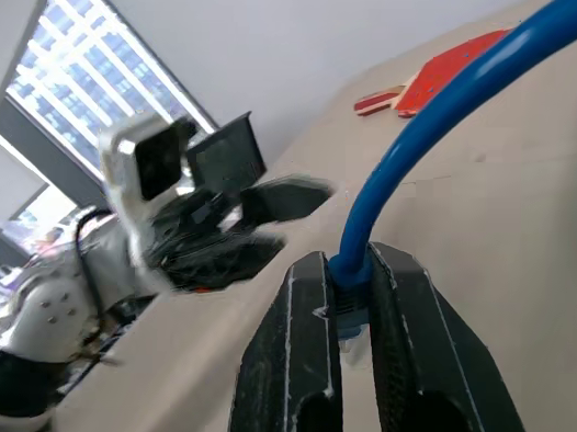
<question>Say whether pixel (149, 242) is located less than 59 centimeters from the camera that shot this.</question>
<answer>Yes.</answer>
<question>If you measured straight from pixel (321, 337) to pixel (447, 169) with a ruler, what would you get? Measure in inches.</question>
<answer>13.2 inches.</answer>
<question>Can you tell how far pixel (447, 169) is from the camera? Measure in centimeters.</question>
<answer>36.8 centimeters.</answer>
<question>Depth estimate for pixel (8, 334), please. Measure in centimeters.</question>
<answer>28.5 centimeters.</answer>
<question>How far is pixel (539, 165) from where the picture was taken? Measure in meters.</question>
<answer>0.293 meters.</answer>
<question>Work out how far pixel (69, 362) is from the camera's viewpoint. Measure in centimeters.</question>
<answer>30.7 centimeters.</answer>
